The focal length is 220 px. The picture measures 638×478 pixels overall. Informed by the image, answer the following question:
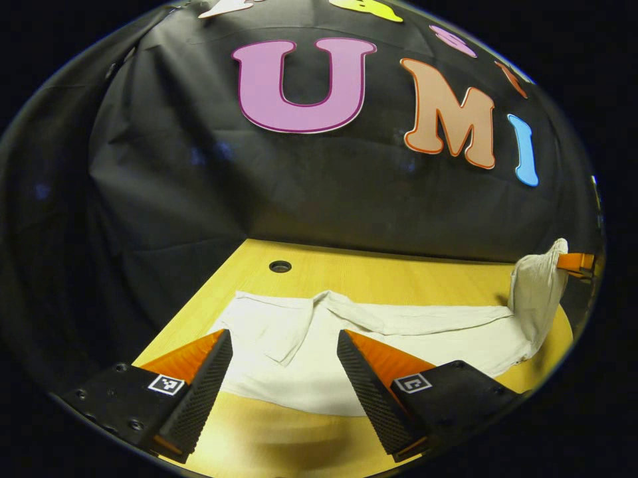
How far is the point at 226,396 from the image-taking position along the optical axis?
16.1cm

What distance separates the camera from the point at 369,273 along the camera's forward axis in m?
0.518

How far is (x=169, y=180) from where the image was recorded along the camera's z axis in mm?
447

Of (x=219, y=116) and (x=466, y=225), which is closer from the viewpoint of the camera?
(x=219, y=116)

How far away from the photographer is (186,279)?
0.585 meters

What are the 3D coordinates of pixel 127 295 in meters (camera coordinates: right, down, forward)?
(-0.642, 0.221, 0.484)

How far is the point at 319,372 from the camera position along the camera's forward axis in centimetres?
21.9

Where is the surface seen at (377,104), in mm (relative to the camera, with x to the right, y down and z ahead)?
(143, -334, 371)

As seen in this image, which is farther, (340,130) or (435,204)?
(435,204)

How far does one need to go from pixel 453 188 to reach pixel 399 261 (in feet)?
0.935

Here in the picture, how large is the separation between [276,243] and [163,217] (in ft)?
1.180

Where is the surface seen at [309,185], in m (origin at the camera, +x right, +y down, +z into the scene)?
(-0.021, -0.146, 0.499)

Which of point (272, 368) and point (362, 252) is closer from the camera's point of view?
point (272, 368)

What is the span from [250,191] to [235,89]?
30.9 cm

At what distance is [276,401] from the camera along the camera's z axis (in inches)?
6.56

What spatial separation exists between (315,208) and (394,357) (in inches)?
18.52

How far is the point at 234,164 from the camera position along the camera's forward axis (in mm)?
468

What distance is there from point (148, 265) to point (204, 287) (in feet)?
1.071

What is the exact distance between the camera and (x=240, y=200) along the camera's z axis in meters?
0.535

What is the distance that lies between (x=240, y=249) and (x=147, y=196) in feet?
1.085

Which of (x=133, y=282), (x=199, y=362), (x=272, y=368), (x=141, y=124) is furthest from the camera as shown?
(x=133, y=282)

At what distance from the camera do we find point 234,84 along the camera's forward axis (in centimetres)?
34.3

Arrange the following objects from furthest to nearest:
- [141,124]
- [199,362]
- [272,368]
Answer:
[141,124]
[272,368]
[199,362]
